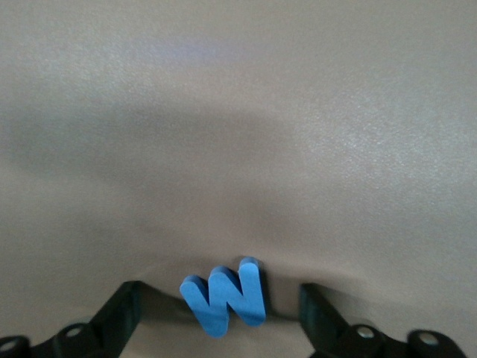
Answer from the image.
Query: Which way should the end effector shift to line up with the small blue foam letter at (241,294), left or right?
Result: Right
